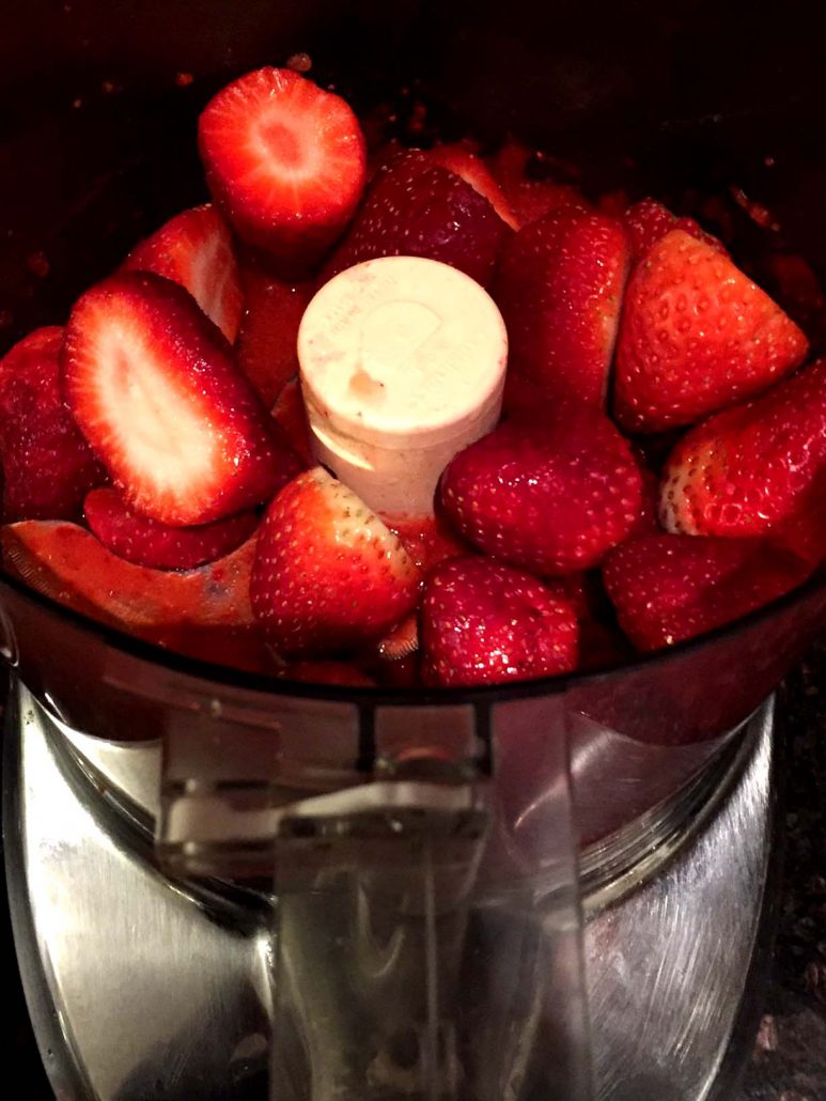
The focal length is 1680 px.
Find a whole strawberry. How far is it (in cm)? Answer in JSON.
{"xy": [692, 584], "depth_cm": 27.4}
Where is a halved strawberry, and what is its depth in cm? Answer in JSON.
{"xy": [169, 404], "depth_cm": 28.8}
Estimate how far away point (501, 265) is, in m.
0.316
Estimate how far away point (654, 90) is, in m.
0.323
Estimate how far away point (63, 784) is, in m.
0.297
